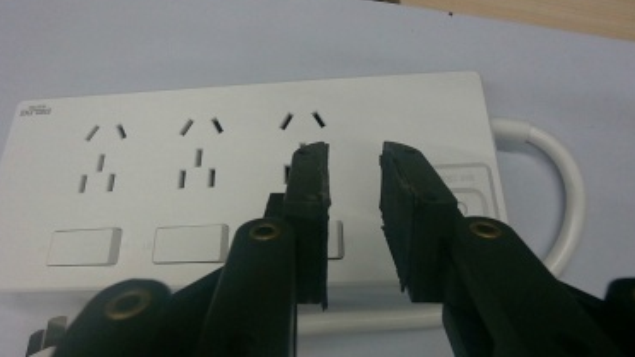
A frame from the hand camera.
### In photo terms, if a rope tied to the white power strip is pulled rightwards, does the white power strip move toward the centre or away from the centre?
toward the centre

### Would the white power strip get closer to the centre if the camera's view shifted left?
yes

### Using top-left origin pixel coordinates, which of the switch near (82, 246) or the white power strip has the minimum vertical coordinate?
the white power strip

